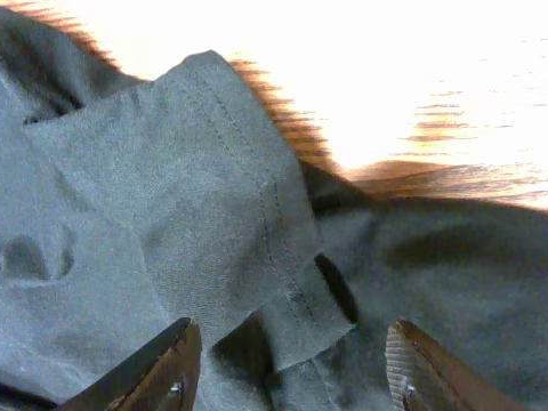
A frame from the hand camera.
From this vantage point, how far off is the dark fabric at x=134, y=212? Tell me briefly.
Roughly 15.9 centimeters.
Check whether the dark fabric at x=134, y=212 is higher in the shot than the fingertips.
Yes.
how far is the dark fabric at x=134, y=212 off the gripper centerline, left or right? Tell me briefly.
Just about 6.8 centimeters to the left.
